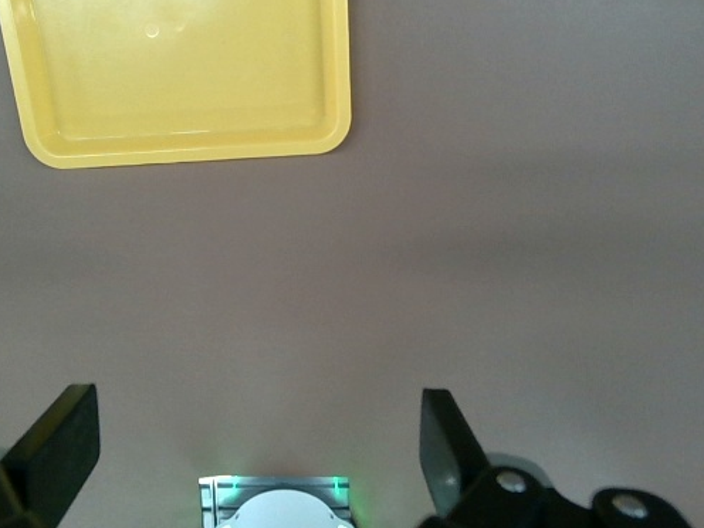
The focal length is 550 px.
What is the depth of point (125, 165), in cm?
59.3
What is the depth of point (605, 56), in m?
0.56
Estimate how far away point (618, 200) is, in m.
0.60
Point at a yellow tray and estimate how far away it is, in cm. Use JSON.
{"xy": [173, 4], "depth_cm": 54.5}
